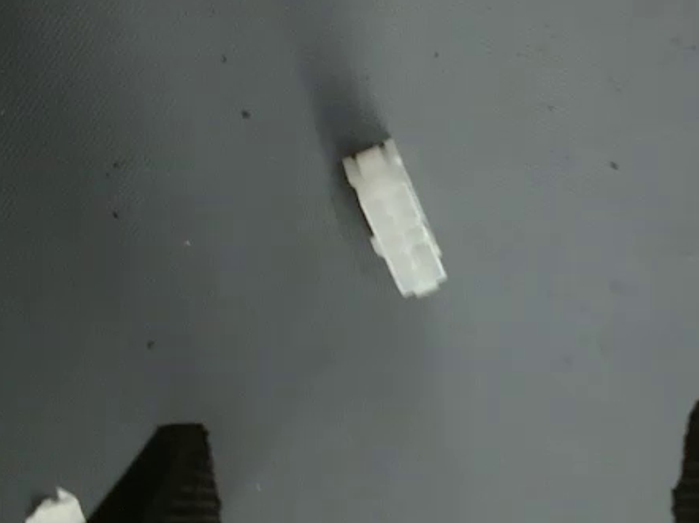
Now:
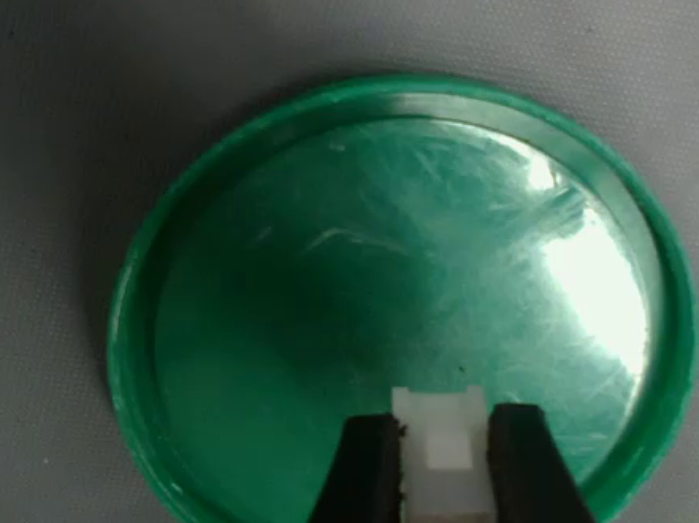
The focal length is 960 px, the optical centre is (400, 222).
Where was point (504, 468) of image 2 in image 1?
on the gripper
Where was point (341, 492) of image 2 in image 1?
on the gripper
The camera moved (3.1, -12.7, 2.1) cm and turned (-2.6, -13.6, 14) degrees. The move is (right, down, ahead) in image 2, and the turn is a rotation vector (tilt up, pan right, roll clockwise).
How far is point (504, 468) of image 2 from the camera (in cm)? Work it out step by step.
Match in image 1: it moves with the camera, so can't triangulate
Depth ≈ 10.6 cm
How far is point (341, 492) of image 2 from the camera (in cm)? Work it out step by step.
Match in image 1: it moves with the camera, so can't triangulate
Depth ≈ 10.6 cm
